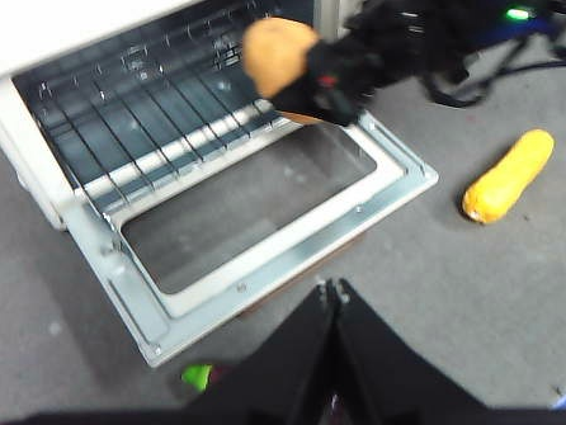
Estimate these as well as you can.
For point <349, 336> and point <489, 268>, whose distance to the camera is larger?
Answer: point <489, 268>
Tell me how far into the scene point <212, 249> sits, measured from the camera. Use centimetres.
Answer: 53.2
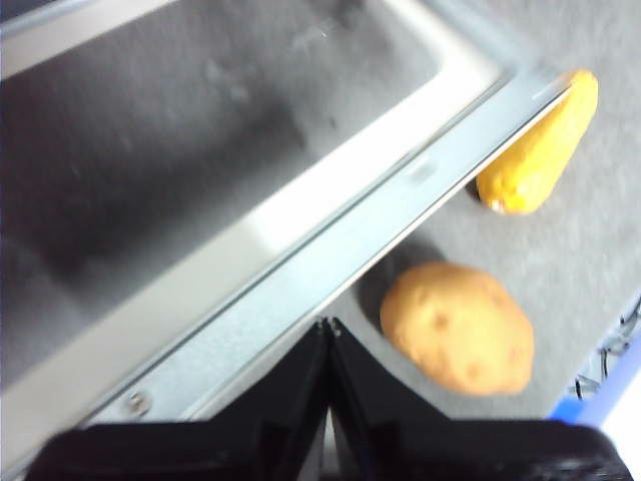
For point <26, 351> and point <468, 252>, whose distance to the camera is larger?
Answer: point <468, 252>
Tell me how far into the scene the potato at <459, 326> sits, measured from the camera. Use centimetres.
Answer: 22.9
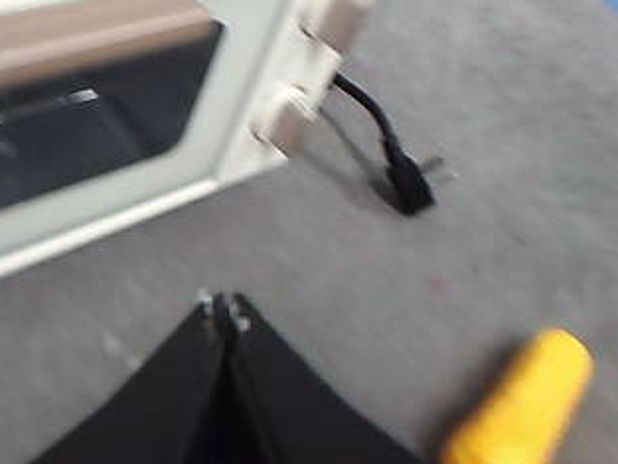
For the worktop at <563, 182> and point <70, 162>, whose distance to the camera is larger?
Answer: worktop at <563, 182>
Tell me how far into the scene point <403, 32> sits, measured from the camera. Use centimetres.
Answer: 75.1
